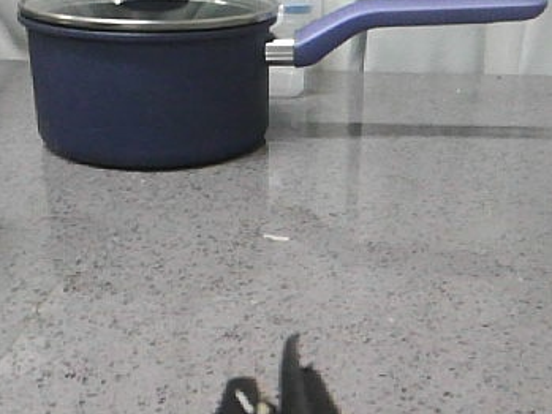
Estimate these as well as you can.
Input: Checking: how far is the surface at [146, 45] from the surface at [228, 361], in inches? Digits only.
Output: 8.7
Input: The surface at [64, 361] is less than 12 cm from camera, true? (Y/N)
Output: N
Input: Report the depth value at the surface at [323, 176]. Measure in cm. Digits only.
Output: 47.0
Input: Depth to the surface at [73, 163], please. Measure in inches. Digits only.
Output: 19.1
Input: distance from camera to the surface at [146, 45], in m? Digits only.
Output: 0.439
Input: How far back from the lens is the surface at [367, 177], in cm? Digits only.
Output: 46.7
